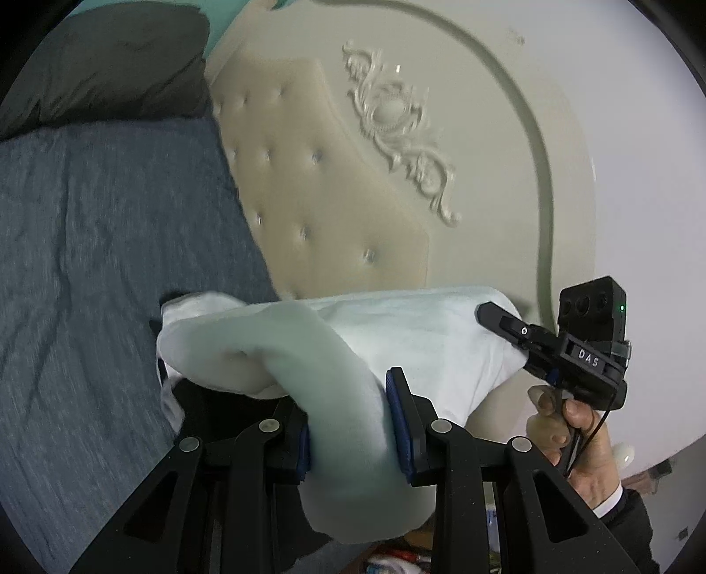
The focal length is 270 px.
- pixel 140,285 vs pixel 424,107 farther: pixel 140,285
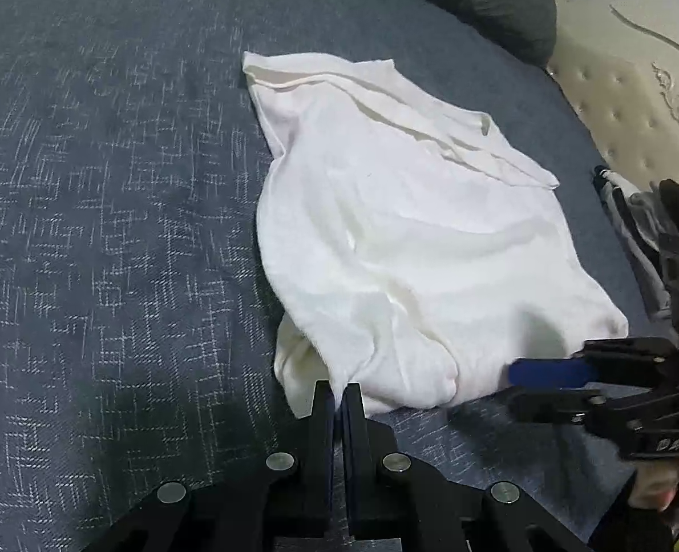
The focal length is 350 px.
- pixel 176,85 vs pixel 516,120 farther: pixel 516,120
